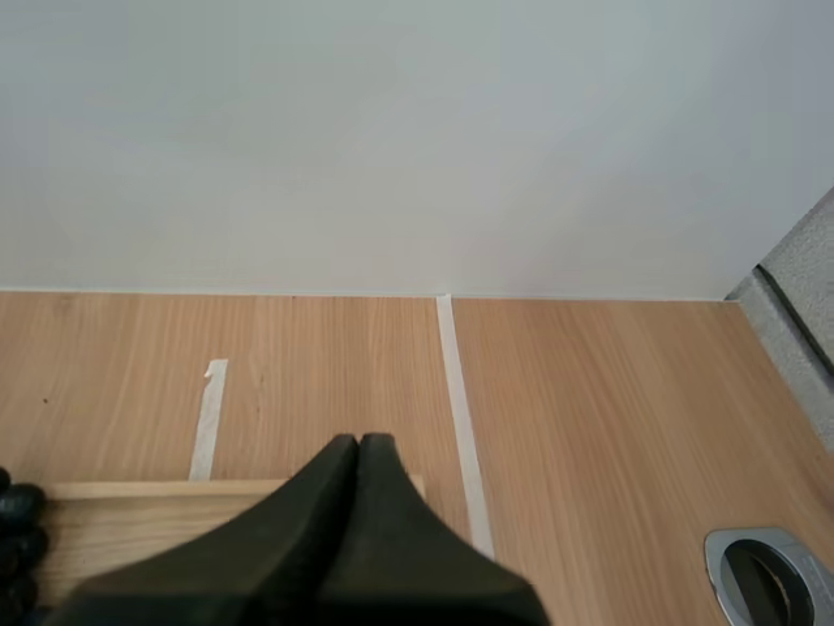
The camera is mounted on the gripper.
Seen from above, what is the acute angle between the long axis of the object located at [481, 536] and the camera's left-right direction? 85°
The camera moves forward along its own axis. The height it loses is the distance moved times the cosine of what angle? 38°
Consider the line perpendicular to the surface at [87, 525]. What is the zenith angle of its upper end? 3°
